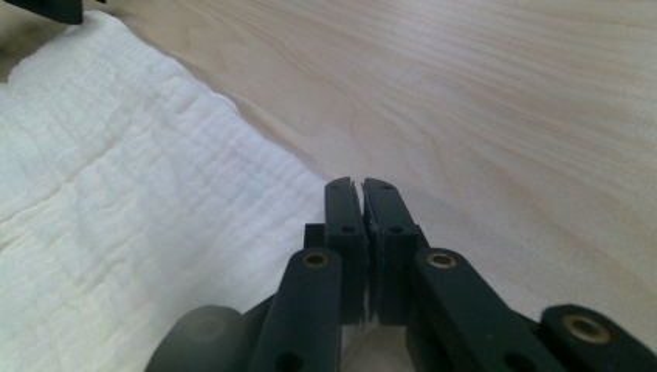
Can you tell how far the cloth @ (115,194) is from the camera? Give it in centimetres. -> 14.0 centimeters.
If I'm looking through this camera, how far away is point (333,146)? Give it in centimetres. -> 13.4 centimeters.
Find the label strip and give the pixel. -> The camera can't see the label strip from here.
